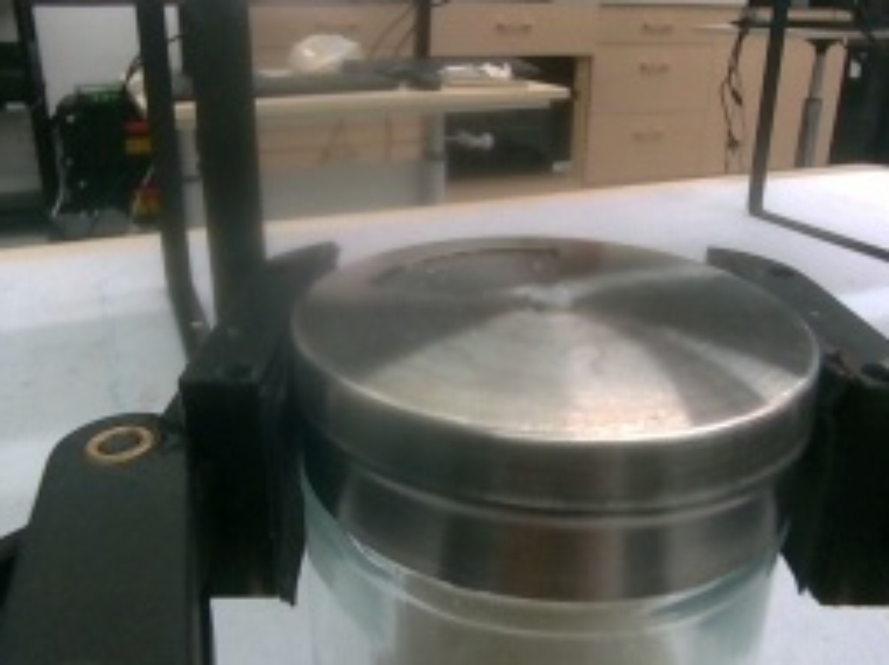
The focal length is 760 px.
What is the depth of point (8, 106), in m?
2.557
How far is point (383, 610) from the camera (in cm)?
7.3
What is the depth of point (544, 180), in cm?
289.9
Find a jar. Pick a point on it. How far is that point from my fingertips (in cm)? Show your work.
Where the fingertips would meet: pixel (507, 305), depth ≈ 11.4 cm
Jar: pixel (558, 383), depth ≈ 7.1 cm
Ahead = object depth - fingertip depth = 7.1 - 11.4 = -4.3 cm
Right of the fingertips ≈ 0.1 cm
Down from the fingertips ≈ 0.5 cm
Straight-line distance = sqrt(ahead^2 + right^2 + down^2) = sqrt((-4.3)^2 + 0.1^2 + 0.5^2) = 4.3 cm
